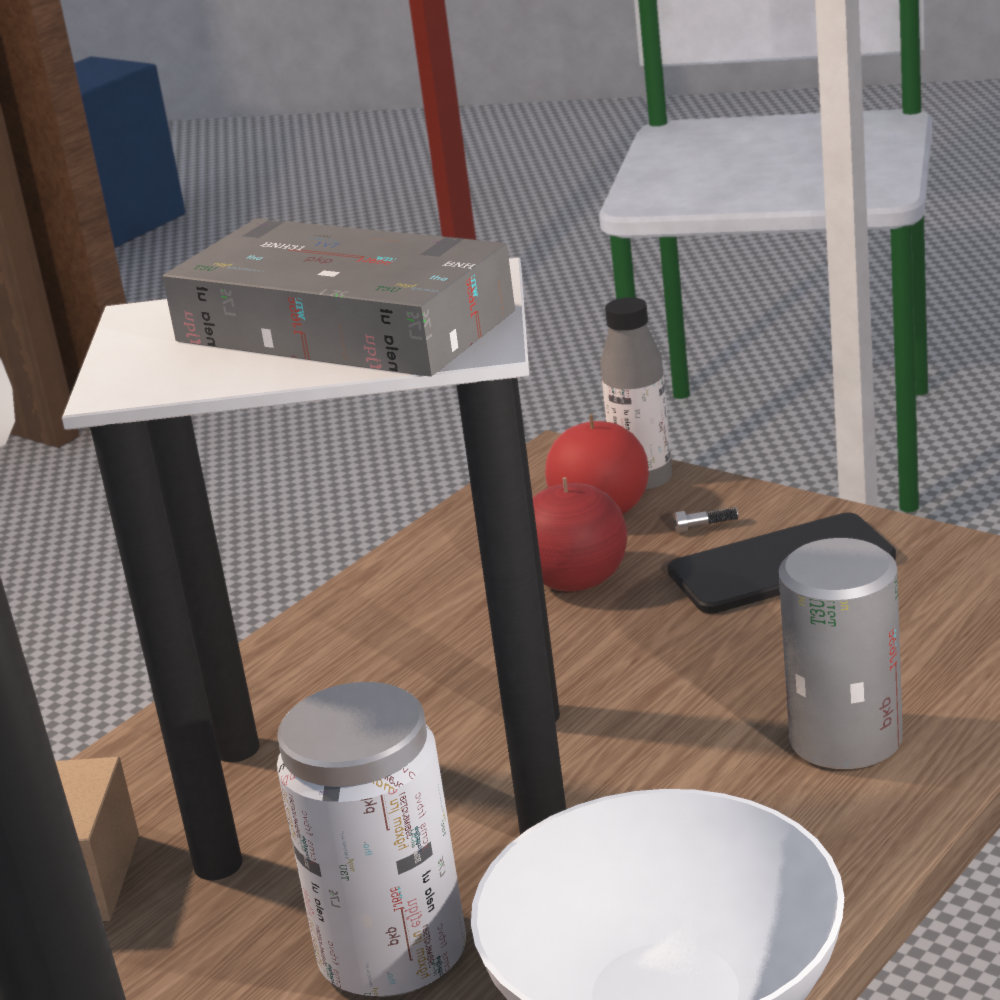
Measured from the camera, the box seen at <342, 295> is 3 feet away.
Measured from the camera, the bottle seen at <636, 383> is 5 feet away.
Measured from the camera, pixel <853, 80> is 8 feet away.
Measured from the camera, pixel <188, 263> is 4 feet away.
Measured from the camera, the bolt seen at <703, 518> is 5 feet away.
